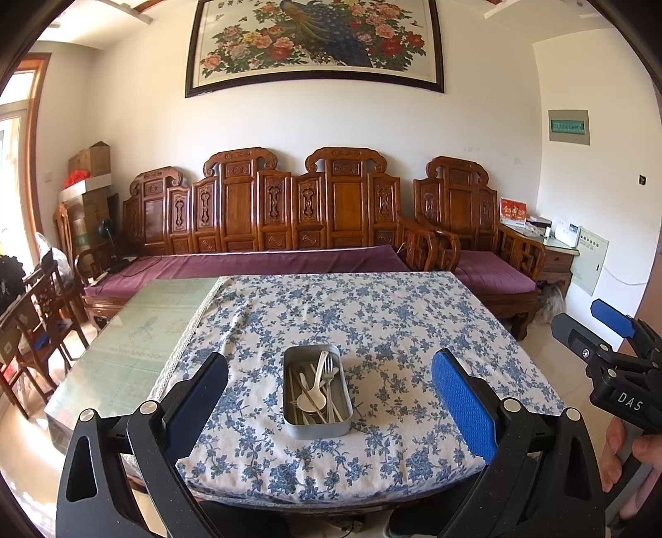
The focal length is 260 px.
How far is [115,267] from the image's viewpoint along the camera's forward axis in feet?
4.289

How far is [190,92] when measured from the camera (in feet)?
3.957

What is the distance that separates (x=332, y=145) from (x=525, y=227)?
1590mm

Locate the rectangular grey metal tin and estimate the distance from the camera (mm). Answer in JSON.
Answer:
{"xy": [317, 391], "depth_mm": 470}

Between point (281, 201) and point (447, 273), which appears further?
point (281, 201)

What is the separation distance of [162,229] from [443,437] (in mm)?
1962

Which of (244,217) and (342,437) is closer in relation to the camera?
(342,437)

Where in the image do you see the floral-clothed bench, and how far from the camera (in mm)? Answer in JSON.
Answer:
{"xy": [393, 323], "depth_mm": 718}

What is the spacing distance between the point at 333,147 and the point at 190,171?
1006mm

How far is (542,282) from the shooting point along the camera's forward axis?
1.335 metres

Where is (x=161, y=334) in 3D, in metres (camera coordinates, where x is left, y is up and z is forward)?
(0.514, -0.159, 0.639)

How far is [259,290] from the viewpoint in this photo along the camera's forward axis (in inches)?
34.67

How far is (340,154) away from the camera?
146.3 centimetres

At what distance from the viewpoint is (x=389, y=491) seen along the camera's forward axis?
0.305 meters

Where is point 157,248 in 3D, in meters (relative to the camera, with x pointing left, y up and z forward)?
(1.280, 0.245, 1.556)

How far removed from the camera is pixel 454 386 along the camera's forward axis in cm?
9.2

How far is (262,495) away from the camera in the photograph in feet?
0.959

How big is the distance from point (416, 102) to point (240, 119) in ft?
3.888

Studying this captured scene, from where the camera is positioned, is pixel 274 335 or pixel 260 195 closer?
pixel 274 335
